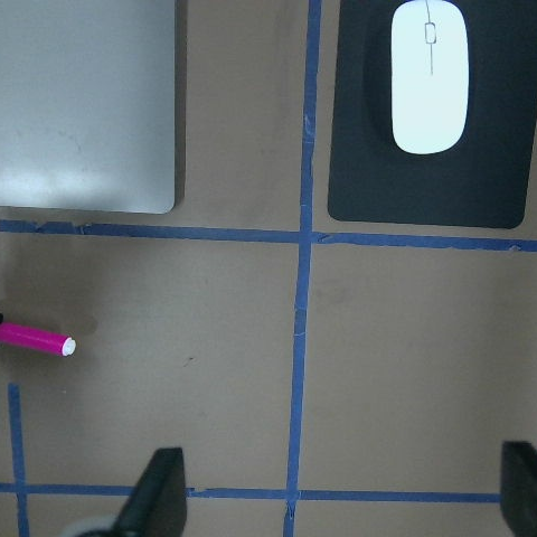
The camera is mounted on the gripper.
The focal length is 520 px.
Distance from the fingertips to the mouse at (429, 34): 33.1 centimetres.
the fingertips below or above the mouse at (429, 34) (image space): Below.
